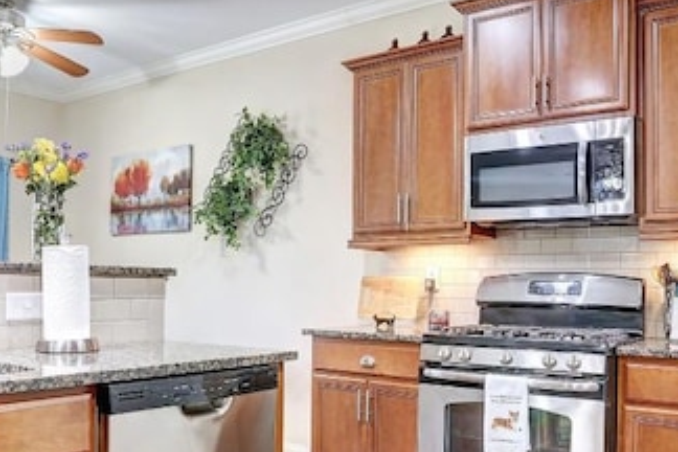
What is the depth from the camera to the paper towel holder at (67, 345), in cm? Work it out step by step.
Edges: (35, 347), (98, 345)
True span across the line of sight ~ 19.1 cm
Span in the image = sqrt((98 - 35)**2 + (347 - 345)**2) = 63 px
Focal length ~ 700 px
Depth = focal length * true span / span in the image = 700 * 19.1 / 63 = 212.2 cm
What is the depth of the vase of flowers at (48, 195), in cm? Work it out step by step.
Edges: (38, 137), (38, 253)
True span across the line of sight ~ 36.6 cm
Span in the image = 253 - 137 = 116 px
Depth = focal length * true span / span in the image = 700 * 36.6 / 116 = 220.9 cm
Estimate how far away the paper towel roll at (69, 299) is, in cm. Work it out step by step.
Edges: (66, 244), (66, 342)
True span across the line of sight ~ 29.4 cm
Span in the image = 342 - 244 = 98 px
Depth = focal length * true span / span in the image = 700 * 29.4 / 98 = 210.0 cm
